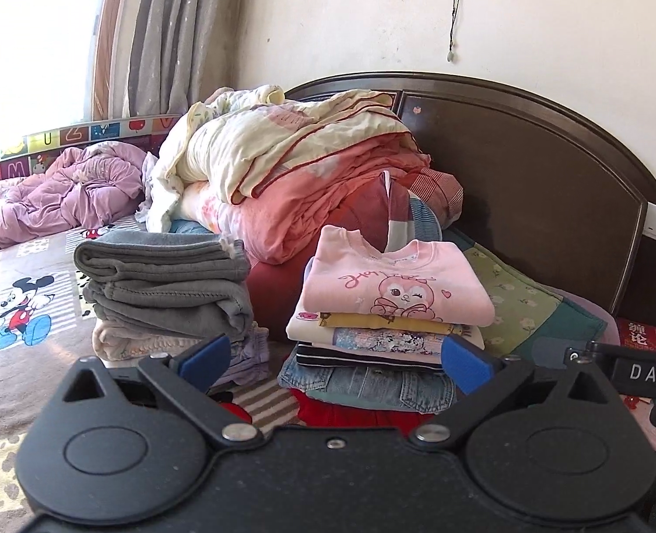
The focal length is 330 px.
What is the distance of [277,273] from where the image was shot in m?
0.564

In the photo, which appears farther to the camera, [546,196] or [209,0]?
[209,0]

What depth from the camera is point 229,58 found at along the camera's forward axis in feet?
5.162

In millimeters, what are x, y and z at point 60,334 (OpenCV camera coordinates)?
(-556, 144, 498)

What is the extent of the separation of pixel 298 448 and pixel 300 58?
5.051ft

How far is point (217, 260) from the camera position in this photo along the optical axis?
0.438 m

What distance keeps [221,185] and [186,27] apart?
4.643 ft

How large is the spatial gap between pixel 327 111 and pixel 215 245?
1.364 ft

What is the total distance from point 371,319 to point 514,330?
315 millimetres

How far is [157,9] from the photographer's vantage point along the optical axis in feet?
3.617

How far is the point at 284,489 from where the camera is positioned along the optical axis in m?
0.046

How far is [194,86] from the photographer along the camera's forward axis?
4.796 feet

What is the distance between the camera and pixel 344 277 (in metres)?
0.342

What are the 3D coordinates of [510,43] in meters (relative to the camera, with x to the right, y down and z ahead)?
(0.517, -0.635, 0.661)

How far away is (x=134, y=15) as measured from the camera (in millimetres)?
1067

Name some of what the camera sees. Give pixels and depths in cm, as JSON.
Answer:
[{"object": "dark wooden headboard", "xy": [533, 189], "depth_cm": 68.0}, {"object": "green floral pillow", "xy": [528, 312], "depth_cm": 51.0}]

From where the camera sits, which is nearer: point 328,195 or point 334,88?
point 328,195

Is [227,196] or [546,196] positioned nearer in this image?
[227,196]
